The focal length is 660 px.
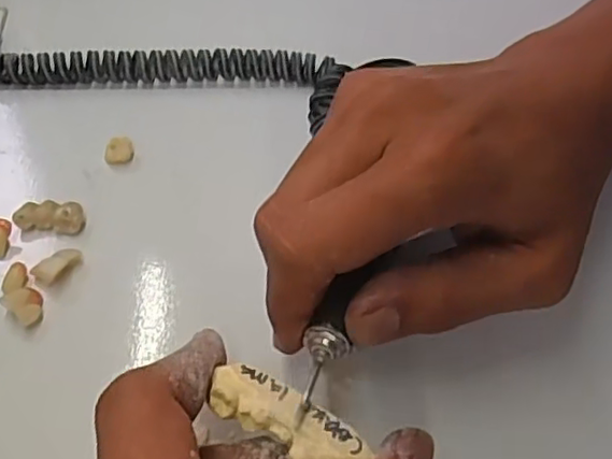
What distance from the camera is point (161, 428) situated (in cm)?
16.6

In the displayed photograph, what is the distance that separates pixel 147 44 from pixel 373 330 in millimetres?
535

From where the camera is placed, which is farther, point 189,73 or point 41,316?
point 189,73

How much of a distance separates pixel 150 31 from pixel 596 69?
1.676 feet

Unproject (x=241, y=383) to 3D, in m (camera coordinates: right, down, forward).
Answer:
(-0.019, 0.044, 0.200)

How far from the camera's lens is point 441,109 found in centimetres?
20.1

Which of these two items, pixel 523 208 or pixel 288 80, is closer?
pixel 523 208

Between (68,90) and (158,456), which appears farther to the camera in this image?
(68,90)

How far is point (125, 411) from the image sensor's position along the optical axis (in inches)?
6.65

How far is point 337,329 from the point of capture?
0.208m

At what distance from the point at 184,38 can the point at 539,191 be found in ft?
1.752

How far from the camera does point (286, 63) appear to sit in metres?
0.327

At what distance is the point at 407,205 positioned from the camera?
0.188 meters

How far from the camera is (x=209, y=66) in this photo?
0.325 meters

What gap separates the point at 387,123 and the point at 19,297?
0.490ft

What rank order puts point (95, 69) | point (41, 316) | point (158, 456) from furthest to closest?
point (95, 69) > point (41, 316) > point (158, 456)

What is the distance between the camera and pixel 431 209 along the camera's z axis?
0.625 feet

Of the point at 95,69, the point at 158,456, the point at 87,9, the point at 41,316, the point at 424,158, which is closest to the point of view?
the point at 158,456

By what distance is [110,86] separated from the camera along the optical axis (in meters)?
0.324

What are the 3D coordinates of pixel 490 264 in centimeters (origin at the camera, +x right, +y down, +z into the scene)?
(5.8, 1.0, 20.9)

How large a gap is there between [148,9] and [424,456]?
55.7 cm

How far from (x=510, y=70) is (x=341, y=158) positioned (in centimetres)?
7.8

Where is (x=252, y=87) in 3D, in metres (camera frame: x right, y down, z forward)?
(-0.028, -0.074, 0.332)
